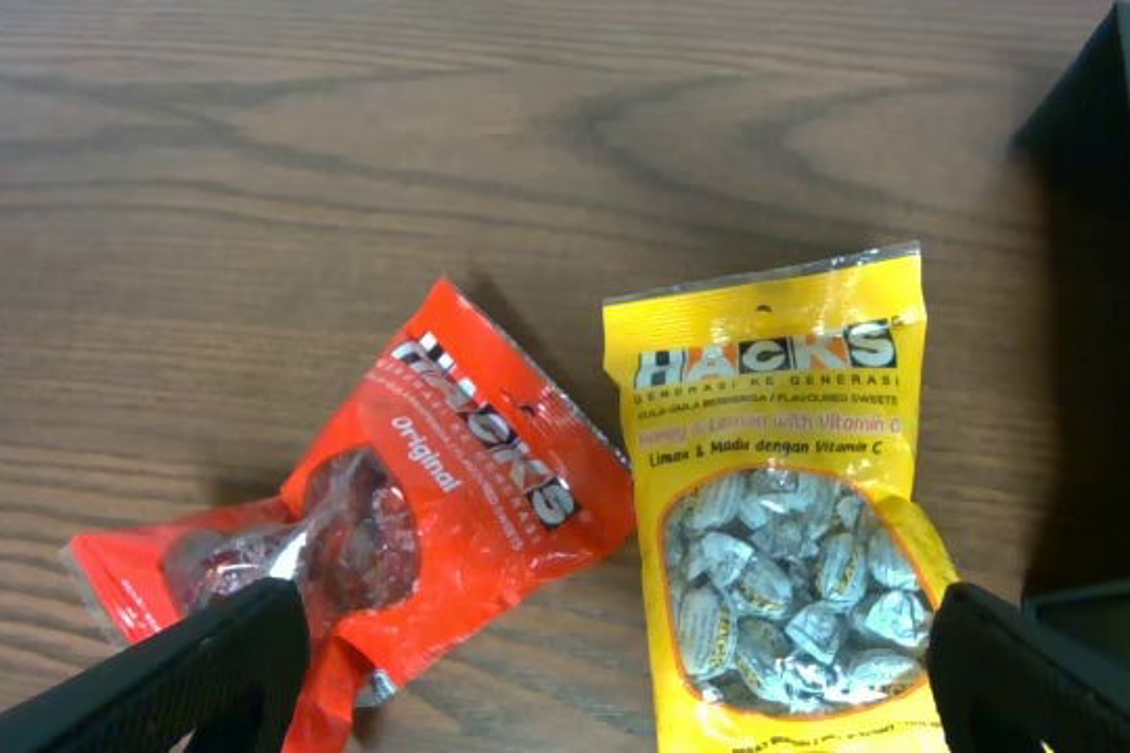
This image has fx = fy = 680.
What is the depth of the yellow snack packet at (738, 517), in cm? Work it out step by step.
Physical size ≈ 8.6 cm
Edges: (640, 529), (907, 499)
Size in pixels = sqrt((907 - 640)^2 + (529 - 499)^2) = 269 px
Distance = focal length * physical size / size in pixels = 680 * 8.6 / 269 = 21.7 cm
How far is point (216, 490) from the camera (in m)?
0.265
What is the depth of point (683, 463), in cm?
22.5
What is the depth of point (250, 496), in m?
0.263
